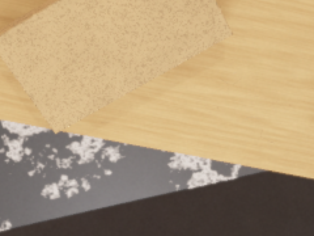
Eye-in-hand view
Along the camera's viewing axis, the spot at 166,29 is 0.399 m out.
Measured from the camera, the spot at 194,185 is 0.487 m away.
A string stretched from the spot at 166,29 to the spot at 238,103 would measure 0.097 m.
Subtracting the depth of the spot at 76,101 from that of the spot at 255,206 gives 0.640 m.
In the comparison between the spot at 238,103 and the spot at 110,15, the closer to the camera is the spot at 110,15.
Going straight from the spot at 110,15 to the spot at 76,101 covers 0.070 m.
